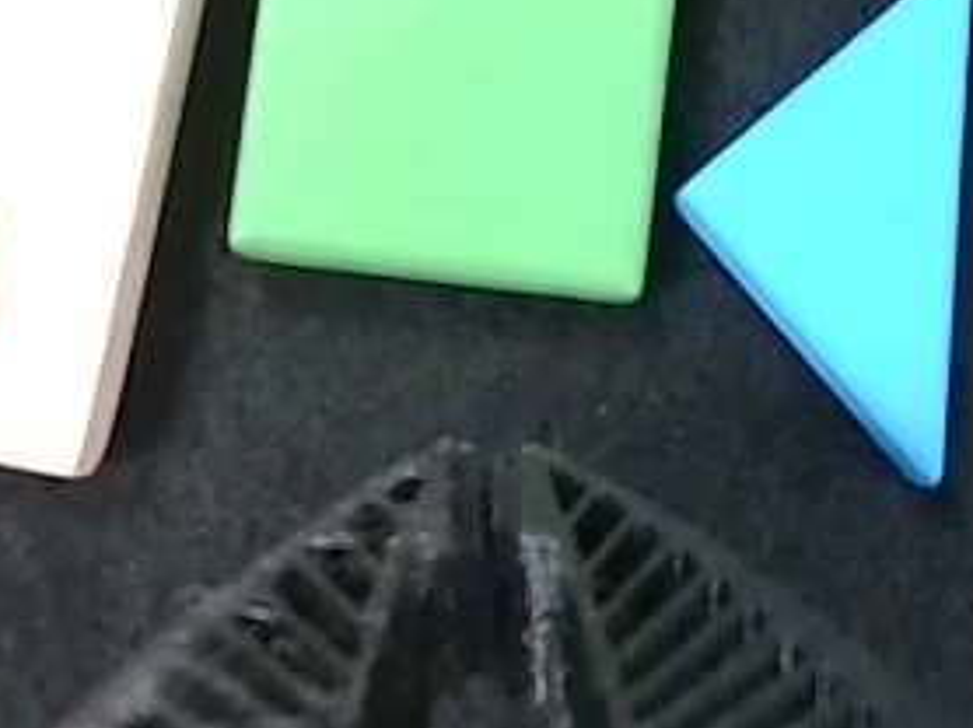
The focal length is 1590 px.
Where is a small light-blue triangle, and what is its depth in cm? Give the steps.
Location: (831, 204)
Edges: (676, 202), (956, 219)
Apparent size = sqrt((956 - 676)^2 + (219 - 202)^2) = 281 px
Physical size ≈ 2.6 cm
Depth = focal length * physical size / apparent size = 1590 * 2.6 / 281 = 14.7 cm
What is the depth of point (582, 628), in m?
0.11
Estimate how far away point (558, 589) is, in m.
0.12
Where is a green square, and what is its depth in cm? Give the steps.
Location: (467, 26)
Edges: (254, 50), (664, 101)
Apparent size = sqrt((664 - 254)^2 + (101 - 50)^2) = 413 px
Physical size ≈ 3.7 cm
Depth = focal length * physical size / apparent size = 1590 * 3.7 / 413 = 14.2 cm
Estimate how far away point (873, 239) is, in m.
0.14
